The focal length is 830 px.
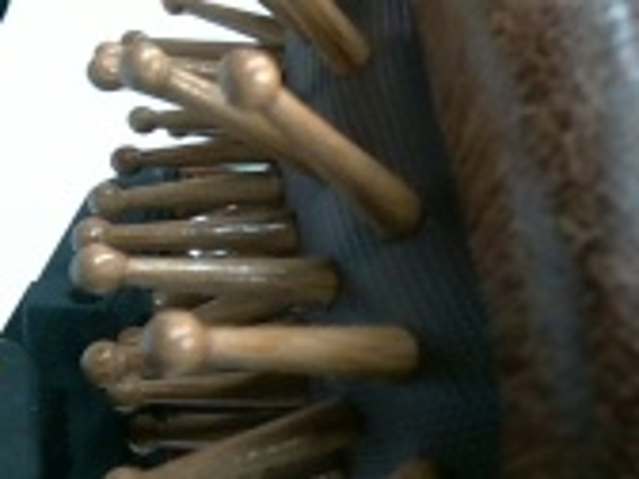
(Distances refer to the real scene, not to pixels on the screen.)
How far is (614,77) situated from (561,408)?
22 millimetres

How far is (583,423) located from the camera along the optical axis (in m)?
0.053

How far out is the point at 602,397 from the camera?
52mm

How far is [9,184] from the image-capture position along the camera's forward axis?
310 mm

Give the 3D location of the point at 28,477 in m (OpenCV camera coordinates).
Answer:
(-0.023, 0.019, 0.065)

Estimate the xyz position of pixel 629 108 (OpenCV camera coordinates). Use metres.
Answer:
(0.020, -0.008, 0.053)

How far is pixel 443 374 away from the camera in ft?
0.230

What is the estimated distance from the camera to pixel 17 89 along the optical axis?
33.5 cm

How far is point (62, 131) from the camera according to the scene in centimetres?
34.3

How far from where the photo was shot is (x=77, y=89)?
0.362 metres

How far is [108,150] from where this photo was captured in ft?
1.173

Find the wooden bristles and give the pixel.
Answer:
[245, 256]
